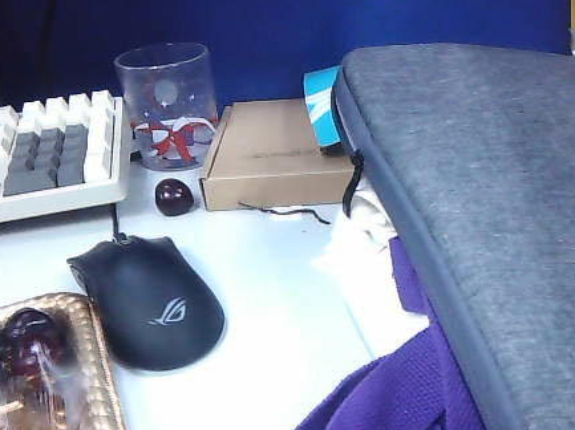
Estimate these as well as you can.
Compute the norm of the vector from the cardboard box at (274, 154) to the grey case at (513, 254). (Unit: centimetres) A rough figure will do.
Around 28 centimetres, point to point.
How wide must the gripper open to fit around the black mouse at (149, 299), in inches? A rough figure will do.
2 inches wide.
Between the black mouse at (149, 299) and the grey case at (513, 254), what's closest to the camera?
Looks like the grey case.
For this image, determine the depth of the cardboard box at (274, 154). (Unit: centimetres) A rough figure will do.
Approximately 47 centimetres.
